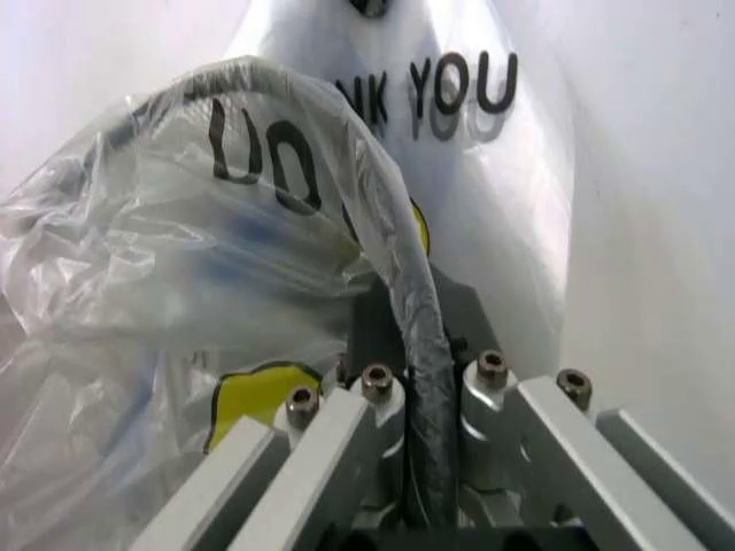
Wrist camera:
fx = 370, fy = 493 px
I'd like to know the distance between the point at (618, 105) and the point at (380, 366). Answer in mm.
292
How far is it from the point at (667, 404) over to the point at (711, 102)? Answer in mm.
191
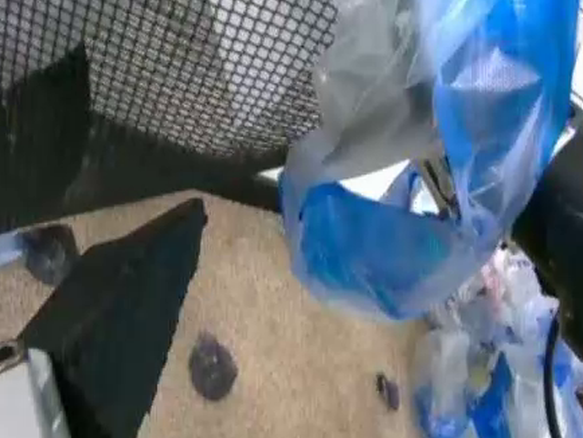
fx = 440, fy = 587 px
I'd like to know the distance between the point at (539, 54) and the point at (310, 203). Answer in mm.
81
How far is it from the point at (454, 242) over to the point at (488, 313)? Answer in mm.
744
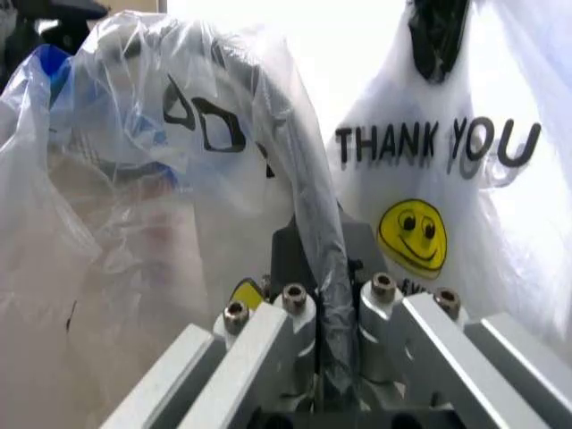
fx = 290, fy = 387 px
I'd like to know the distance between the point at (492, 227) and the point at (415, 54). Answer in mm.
172
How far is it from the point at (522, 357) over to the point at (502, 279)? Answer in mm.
205
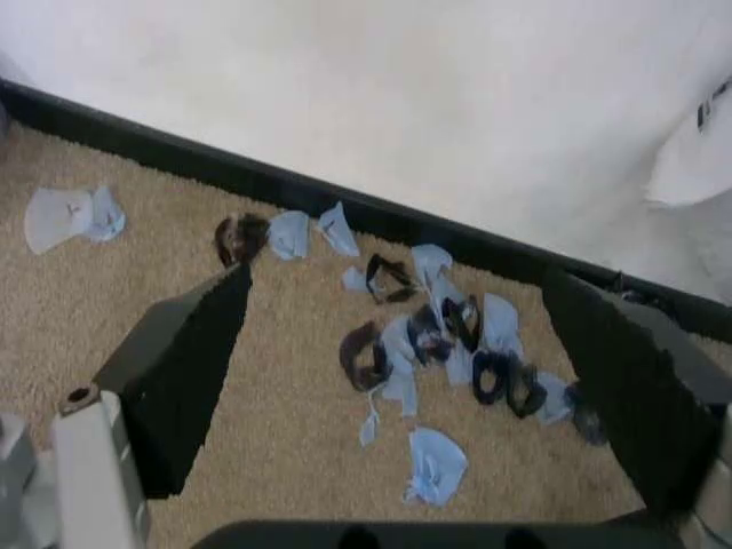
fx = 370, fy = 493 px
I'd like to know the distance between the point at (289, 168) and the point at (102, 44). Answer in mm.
207
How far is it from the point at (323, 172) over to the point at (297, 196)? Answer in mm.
41
